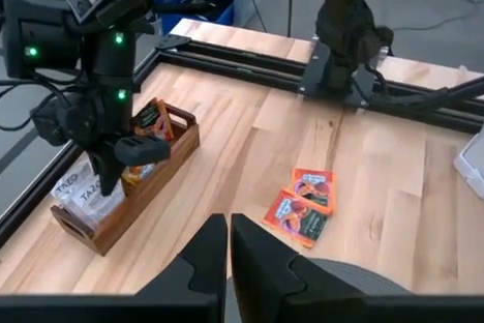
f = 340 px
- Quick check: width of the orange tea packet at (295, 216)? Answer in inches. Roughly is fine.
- 3 inches
